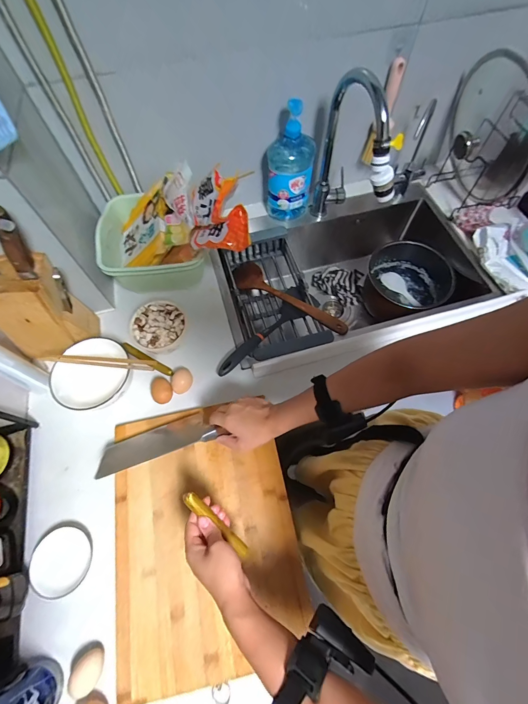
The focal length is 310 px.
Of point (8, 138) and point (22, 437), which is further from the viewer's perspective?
point (22, 437)

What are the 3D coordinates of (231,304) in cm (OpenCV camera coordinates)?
(-8.1, -11.8, 77.3)

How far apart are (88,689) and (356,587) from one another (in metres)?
0.429

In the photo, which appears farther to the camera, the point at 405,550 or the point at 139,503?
the point at 139,503

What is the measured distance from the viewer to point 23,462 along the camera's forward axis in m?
0.593

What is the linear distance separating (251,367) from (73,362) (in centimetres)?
35.6

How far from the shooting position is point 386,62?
0.678m

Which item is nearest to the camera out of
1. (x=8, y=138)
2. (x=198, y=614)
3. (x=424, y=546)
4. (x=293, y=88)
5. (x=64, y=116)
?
(x=424, y=546)

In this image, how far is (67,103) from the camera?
1.881 ft

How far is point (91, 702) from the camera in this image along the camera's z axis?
0.449 m

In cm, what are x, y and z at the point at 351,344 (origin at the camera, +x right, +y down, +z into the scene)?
(19.1, -1.6, 67.9)

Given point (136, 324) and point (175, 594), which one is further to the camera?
point (136, 324)

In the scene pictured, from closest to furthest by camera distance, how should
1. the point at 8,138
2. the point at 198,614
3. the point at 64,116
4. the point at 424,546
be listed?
the point at 424,546 → the point at 8,138 → the point at 198,614 → the point at 64,116

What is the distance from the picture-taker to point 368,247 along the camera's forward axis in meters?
1.022

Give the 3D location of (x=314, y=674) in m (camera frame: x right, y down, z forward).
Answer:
(0.049, 0.314, 0.301)

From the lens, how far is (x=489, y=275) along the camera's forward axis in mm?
762

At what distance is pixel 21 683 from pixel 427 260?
1.203 metres

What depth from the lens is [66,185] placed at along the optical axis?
708 mm

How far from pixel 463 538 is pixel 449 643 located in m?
0.071

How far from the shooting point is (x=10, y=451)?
590mm

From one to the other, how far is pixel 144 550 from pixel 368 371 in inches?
18.60

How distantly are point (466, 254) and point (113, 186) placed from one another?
914 mm

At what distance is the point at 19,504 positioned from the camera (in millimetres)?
560
